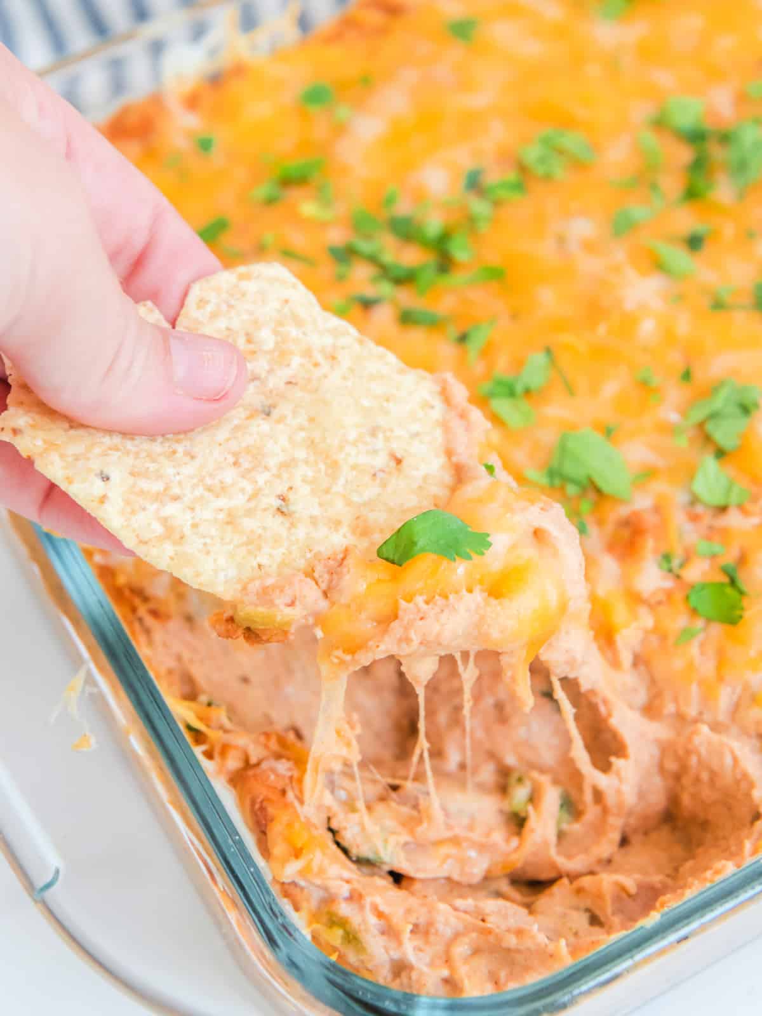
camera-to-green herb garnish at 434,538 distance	28.6 centimeters
